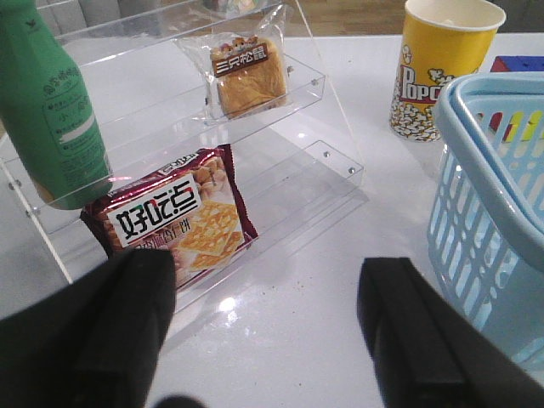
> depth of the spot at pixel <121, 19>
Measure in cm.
~38.8cm
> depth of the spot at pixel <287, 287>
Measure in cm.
~43.2cm
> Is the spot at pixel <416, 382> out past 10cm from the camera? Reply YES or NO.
NO
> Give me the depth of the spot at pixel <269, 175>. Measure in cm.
~56.3cm
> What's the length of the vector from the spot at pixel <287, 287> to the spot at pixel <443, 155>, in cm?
~31.5cm
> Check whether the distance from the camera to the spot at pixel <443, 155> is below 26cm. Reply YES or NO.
NO
